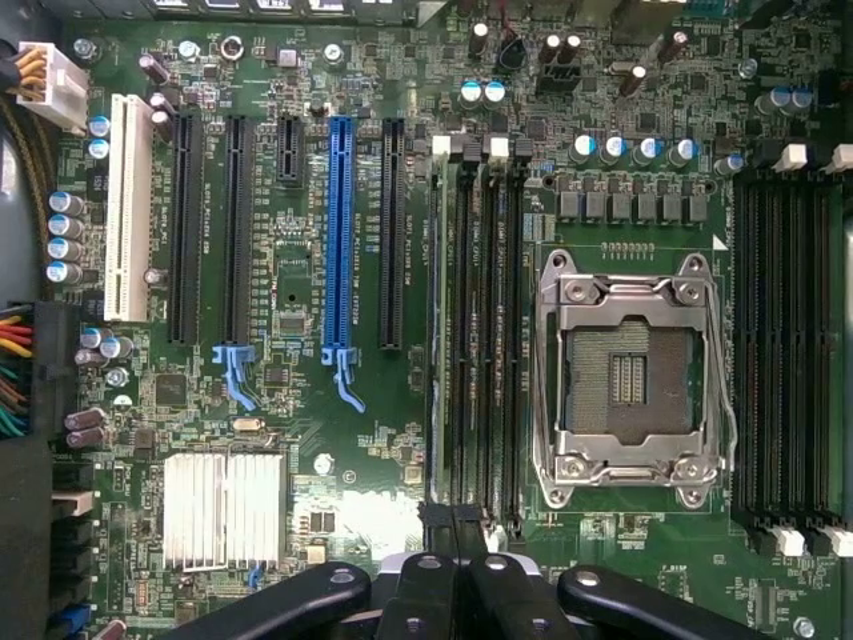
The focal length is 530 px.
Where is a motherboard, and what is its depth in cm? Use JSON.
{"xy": [501, 259], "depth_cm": 21.3}
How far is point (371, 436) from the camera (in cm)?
21.1
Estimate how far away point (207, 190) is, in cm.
21.2
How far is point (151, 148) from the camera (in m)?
0.209
